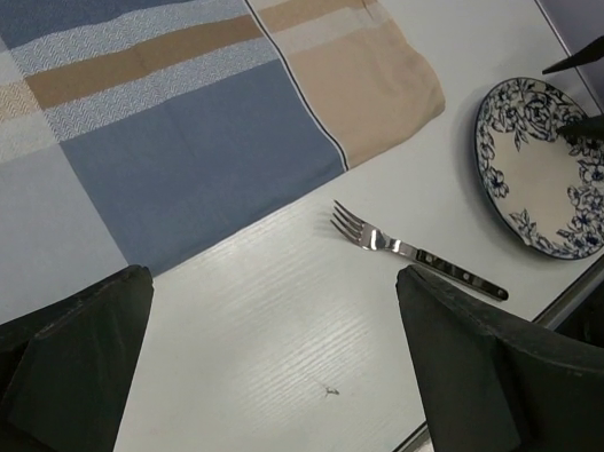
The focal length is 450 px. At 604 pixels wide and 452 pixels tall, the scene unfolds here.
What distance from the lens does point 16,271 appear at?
11.57 inches

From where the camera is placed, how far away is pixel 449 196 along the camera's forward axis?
18.07 inches

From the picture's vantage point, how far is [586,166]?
0.537 m

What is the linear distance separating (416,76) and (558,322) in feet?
0.975

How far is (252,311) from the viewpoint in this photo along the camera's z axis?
354 millimetres

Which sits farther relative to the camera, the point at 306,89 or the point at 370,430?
the point at 306,89

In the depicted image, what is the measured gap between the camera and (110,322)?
0.117m

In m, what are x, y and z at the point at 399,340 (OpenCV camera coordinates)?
(0.086, 0.101, 0.398)

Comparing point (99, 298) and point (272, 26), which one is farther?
point (272, 26)

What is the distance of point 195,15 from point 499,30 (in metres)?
0.380

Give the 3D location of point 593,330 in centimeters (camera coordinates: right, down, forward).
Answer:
(30.3, 10.9, 47.0)

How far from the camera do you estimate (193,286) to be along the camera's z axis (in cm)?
34.0

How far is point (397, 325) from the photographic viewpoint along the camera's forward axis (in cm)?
40.1

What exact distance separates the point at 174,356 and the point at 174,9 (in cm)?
28.9

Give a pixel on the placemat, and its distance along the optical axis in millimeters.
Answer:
(151,92), 358 millimeters

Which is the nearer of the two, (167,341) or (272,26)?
(167,341)

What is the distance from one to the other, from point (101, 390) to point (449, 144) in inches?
17.25

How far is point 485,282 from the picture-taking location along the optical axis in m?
0.442
